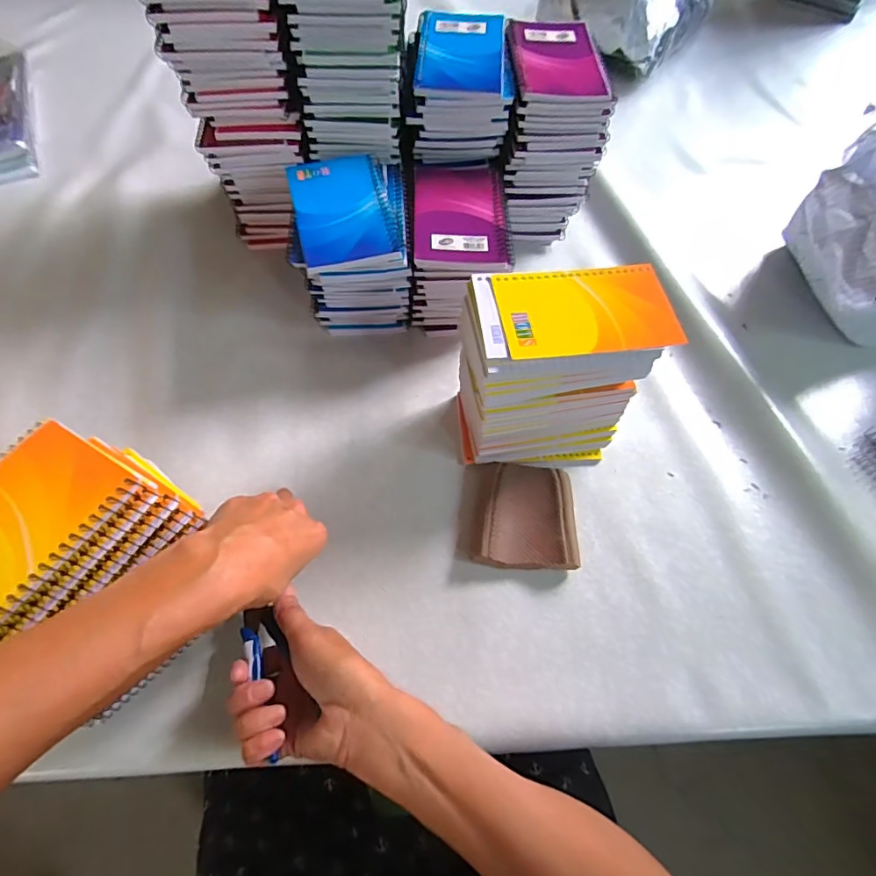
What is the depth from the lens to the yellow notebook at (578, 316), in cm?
36.4
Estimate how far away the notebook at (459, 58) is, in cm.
46.6
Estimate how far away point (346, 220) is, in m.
0.43
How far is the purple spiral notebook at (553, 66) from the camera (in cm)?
47.5
